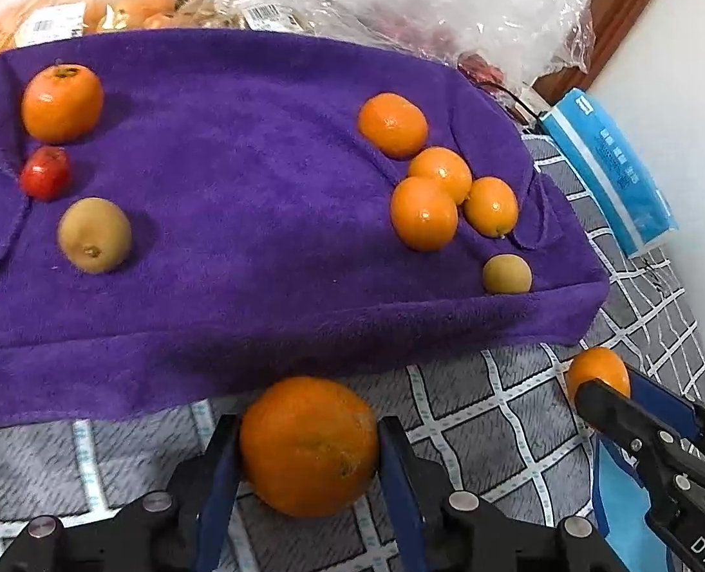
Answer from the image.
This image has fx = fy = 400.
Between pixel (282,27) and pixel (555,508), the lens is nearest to pixel (555,508).
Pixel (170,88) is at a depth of 20 cm.
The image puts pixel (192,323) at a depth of 13 cm.
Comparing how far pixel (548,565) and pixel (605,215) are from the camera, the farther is pixel (605,215).
